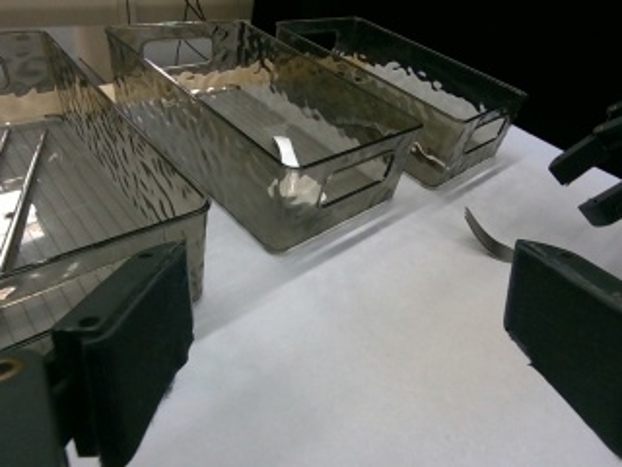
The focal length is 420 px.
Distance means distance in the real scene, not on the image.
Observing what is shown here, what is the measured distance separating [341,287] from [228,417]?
0.392ft

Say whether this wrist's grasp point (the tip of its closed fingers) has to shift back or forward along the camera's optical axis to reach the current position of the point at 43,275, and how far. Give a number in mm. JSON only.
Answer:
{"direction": "forward", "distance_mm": 63}

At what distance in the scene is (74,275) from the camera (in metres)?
0.188

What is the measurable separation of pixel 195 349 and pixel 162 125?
0.684 feet

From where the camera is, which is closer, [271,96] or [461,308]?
[461,308]

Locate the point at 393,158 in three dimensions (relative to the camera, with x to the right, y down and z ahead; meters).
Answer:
(0.068, -0.061, 0.344)

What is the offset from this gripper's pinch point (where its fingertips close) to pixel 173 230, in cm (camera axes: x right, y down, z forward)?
(-7.9, -0.9, 9.8)

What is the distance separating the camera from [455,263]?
343 mm

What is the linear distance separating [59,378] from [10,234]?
0.263 metres

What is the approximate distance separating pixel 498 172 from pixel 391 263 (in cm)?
23.3

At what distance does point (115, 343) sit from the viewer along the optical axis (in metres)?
0.066

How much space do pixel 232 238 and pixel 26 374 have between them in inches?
10.11

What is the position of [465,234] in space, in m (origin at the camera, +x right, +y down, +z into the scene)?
(0.139, 0.001, 0.376)

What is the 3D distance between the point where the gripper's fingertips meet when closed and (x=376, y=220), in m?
0.257

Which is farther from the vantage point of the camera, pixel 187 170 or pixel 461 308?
pixel 187 170

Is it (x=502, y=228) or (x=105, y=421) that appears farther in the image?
(x=502, y=228)

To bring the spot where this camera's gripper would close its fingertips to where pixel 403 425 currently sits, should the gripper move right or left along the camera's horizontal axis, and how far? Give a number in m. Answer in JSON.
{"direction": "right", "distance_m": 0.040}

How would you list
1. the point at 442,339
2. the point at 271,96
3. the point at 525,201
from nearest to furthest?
the point at 442,339 < the point at 525,201 < the point at 271,96

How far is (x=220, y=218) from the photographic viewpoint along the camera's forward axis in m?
0.331

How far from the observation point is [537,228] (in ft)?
1.332

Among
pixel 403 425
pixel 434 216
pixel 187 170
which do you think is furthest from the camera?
pixel 434 216

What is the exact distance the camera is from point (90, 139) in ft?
1.127

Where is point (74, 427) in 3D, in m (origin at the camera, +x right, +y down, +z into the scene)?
(-0.037, 0.030, 0.066)

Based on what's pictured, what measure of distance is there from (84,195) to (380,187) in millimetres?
233

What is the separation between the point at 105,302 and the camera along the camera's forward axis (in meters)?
0.072

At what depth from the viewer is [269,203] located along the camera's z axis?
289 mm

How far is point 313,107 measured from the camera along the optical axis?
0.433 m
